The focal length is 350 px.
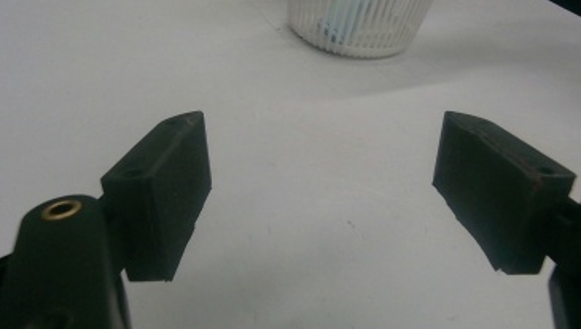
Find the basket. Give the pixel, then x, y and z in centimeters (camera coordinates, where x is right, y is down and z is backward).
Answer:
(362, 8), at (5.6, -12.2, -26.4)

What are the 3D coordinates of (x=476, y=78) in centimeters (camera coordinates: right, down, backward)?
(17.6, -8.1, -31.5)

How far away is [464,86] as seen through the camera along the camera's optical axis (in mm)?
301

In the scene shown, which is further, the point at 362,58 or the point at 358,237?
the point at 362,58

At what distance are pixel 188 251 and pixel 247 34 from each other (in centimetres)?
21.0

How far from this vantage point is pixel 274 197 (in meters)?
0.180

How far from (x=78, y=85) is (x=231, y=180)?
0.118m

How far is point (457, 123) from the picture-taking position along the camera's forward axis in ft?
0.323

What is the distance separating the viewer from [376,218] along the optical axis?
0.182 metres

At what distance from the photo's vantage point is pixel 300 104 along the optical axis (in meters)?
0.240

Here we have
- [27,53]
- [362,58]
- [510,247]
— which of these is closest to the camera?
[510,247]

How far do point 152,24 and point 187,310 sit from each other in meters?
0.235

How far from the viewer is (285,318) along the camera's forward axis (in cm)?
14.0

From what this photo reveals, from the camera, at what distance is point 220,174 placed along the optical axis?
18.5 centimetres

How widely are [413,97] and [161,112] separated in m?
0.188

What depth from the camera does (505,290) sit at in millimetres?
165

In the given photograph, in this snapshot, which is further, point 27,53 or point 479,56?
point 479,56

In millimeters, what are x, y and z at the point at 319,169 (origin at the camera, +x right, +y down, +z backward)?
(17, 3, -200)
